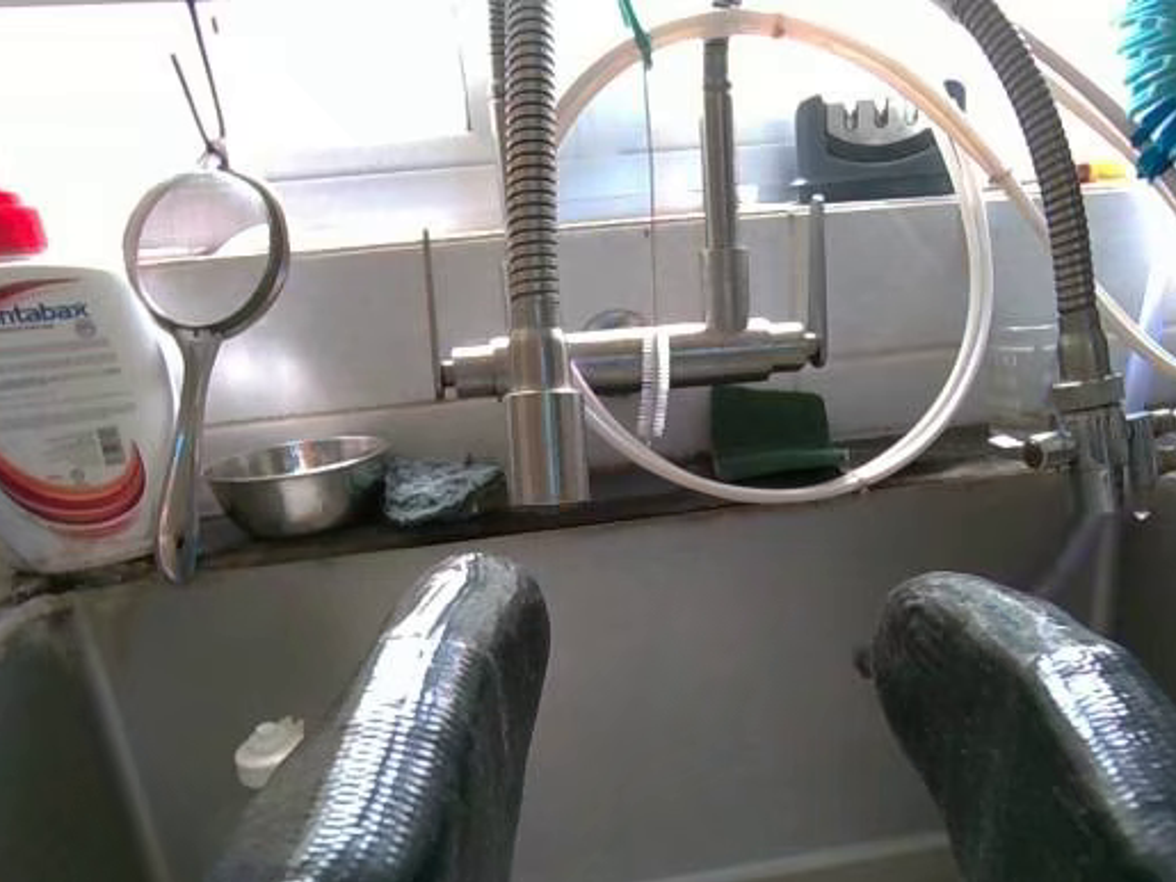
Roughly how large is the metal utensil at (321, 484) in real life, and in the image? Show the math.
Actual size ≈ 7.5 cm
Edges: (219, 501), (384, 474)
Size in the image = √((384 - 219)² + (501 - 474)²) = 167 px
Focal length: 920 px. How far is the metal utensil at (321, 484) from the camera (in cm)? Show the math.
Depth = focal length × actual size / size in the image = 920 × 7.5 / 167 = 41.3 cm
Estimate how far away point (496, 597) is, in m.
0.089
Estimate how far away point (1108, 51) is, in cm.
34.9
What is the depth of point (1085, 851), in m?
0.063
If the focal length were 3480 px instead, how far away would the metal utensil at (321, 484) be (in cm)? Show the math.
Depth = focal length × actual size / size in the image = 3480 × 7.5 / 167 = 156.3 cm
